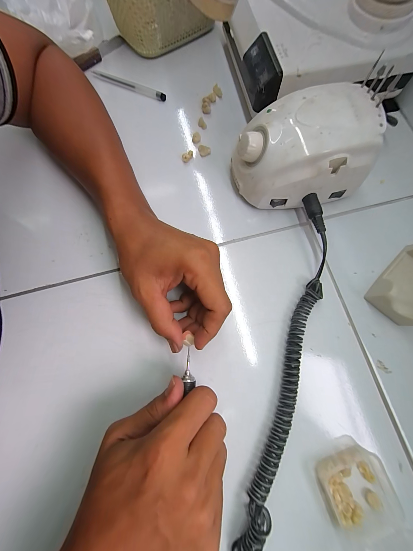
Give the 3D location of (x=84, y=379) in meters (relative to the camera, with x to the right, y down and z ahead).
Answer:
(-0.129, 0.110, 0.225)

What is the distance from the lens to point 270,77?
0.817 ft

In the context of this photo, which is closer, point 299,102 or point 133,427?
point 133,427

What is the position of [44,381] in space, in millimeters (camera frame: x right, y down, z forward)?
(-171, 112, 224)

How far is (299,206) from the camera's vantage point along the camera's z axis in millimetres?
264

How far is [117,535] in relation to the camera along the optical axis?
0.131m

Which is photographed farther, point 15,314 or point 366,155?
point 15,314

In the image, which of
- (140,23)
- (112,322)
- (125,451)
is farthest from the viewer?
(140,23)

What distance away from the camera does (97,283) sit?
0.828 ft

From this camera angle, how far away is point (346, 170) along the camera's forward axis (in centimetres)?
22.1

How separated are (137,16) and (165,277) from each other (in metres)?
0.377

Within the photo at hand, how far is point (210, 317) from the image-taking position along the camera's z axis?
182 mm

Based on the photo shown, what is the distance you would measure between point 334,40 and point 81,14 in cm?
37.0

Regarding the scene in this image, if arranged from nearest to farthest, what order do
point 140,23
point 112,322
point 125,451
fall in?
point 125,451, point 112,322, point 140,23

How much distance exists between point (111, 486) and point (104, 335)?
0.130 m

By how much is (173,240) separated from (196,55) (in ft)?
1.226

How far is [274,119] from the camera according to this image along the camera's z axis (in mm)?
220

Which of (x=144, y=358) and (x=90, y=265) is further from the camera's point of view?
(x=90, y=265)

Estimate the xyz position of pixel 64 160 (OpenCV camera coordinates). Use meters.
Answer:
(-0.169, -0.137, 0.254)

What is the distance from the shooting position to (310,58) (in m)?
0.242

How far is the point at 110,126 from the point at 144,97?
0.127 metres

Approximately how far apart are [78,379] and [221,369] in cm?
15.3

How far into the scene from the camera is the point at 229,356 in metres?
0.231
